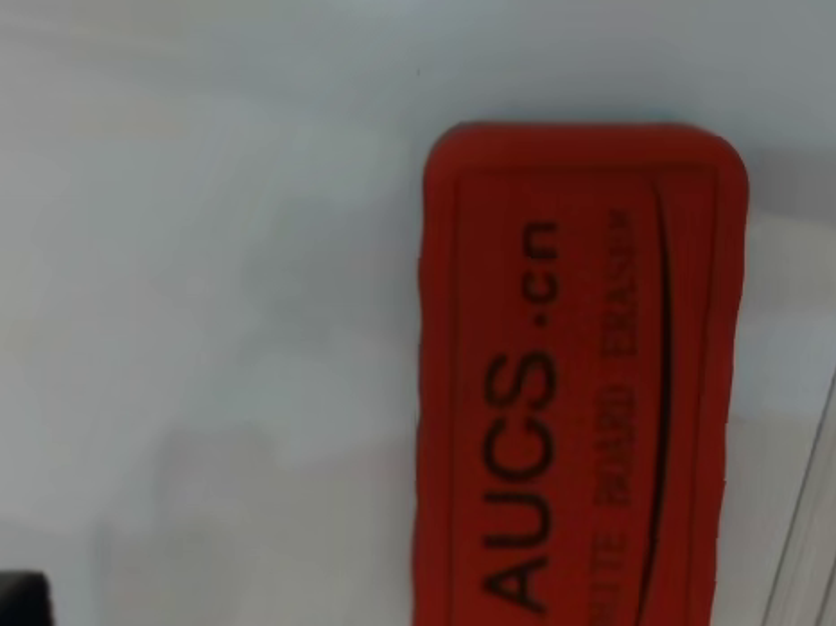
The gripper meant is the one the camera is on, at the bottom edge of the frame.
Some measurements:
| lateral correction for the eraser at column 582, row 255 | right |
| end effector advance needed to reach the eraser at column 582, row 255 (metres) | 0.089 |
